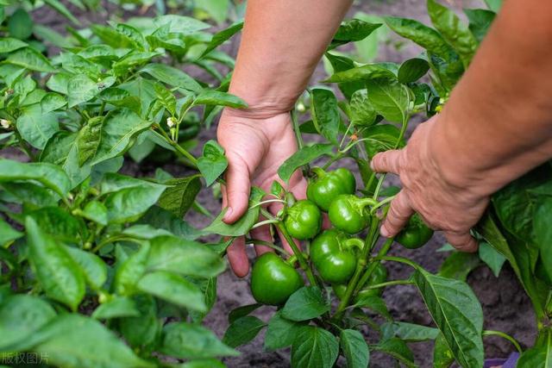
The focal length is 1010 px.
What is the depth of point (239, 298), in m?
1.406
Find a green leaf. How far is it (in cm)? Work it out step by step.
Pixel: (54, 267)
Opposite edges: (25, 220), (78, 305)
Size in pixels = √((78 - 25)² + (305 - 220)²) = 100 px
True size ≈ 8.2 cm
Distance = focal length · true size / size in pixels = 1010 · 8.2 / 100 = 82.8 cm
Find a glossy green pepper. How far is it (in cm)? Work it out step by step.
Pixel: (334, 256)
Opposite edges: (328, 230), (341, 283)
Size in pixels = √((341 - 328)² + (283 - 230)²) = 55 px
True size ≈ 6.0 cm
Distance = focal length · true size / size in pixels = 1010 · 6.0 / 55 = 110.2 cm
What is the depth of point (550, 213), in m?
0.933
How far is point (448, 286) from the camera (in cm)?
106.1
